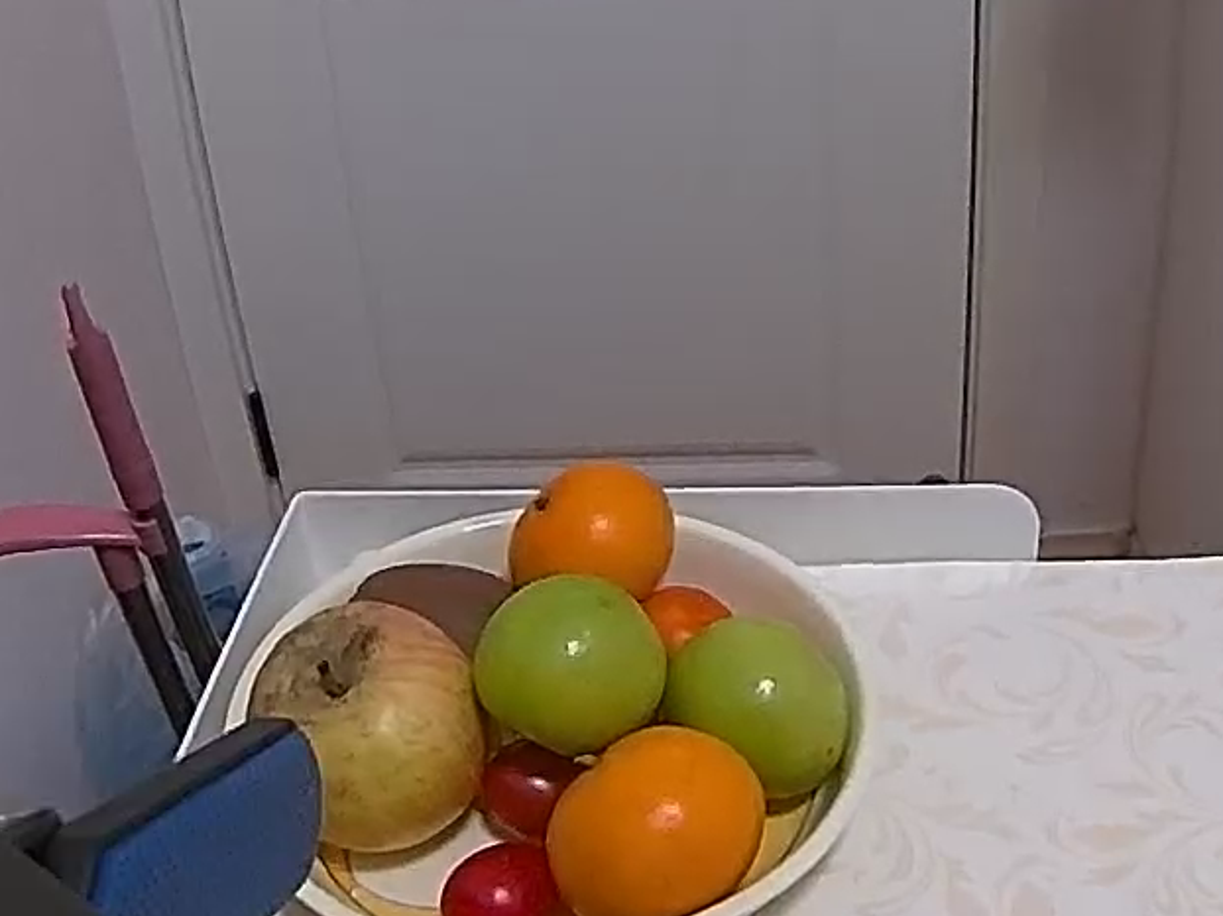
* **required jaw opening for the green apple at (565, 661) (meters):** 0.05
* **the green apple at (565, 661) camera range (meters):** 0.39
